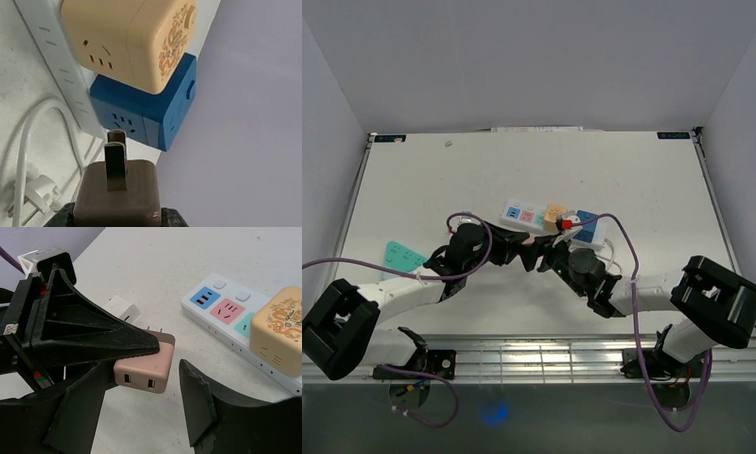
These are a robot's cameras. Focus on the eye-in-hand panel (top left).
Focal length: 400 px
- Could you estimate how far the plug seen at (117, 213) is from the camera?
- Approximately 11.6cm
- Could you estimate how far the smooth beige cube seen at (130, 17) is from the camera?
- Approximately 21.2cm
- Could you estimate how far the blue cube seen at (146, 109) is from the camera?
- Approximately 28.1cm
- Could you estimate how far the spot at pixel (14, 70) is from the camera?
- Approximately 25.4cm
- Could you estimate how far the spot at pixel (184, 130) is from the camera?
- Approximately 75.9cm
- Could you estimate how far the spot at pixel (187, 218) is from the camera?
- Approximately 73.0cm
